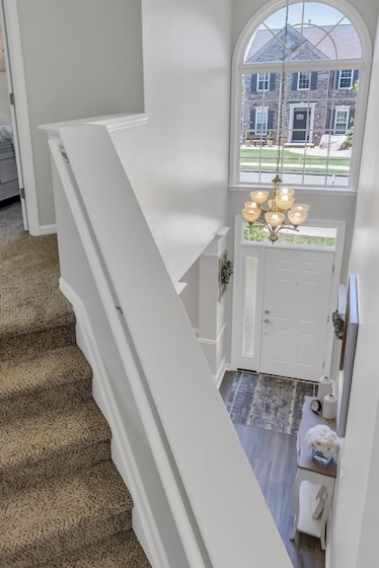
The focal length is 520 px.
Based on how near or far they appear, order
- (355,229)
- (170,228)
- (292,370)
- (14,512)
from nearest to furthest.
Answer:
(14,512)
(170,228)
(355,229)
(292,370)

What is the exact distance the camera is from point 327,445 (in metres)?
4.21

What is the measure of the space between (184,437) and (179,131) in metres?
3.37

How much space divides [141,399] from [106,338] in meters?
0.71

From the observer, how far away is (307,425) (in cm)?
483

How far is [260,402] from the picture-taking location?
21.6ft

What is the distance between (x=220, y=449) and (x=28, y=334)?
1.38 meters

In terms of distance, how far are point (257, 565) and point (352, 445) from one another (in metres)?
2.29

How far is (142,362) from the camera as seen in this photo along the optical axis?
4.62 ft

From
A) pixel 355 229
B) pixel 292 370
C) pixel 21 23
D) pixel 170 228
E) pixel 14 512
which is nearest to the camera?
pixel 14 512

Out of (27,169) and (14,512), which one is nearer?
(14,512)

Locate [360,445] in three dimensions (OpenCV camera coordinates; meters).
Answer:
(0.90, 0.86, 2.88)

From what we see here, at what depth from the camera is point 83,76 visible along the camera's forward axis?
136 inches

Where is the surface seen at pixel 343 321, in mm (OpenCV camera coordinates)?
(1412, 338, 4971)

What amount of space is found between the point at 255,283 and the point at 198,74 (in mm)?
3063

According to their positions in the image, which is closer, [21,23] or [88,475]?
[88,475]

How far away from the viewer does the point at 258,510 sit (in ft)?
4.09

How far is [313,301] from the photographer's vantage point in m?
6.80

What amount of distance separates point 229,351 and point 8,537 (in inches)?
219

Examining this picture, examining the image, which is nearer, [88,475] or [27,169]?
[88,475]

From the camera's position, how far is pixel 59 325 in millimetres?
2448

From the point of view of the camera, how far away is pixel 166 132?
386 cm

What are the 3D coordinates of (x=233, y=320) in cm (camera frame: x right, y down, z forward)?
(58, 48, 713)
